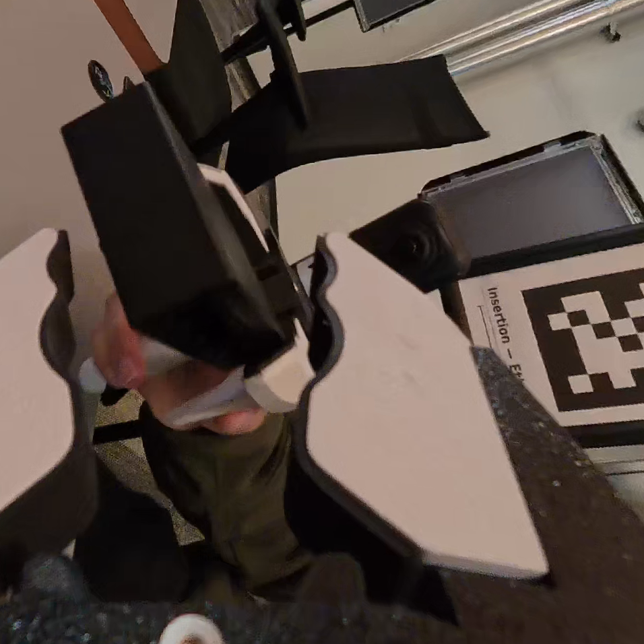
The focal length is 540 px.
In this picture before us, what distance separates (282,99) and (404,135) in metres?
0.27

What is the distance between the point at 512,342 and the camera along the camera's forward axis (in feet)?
2.40

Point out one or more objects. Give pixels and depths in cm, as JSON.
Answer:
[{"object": "switch", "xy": [151, 213], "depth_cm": 11.1}]

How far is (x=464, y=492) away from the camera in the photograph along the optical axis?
75 millimetres

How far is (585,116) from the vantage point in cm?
330.5

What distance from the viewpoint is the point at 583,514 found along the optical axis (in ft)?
0.25

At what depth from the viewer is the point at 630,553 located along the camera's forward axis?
73 mm

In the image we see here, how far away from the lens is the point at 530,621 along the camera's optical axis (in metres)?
0.06

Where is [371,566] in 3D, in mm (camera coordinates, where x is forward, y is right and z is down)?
(71, 5, 29)

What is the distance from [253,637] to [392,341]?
5.4 centimetres

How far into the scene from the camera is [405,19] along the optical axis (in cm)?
381.4

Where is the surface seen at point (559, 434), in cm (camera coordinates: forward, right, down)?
(8.6, 3.1, 1.5)

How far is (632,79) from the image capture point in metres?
3.36
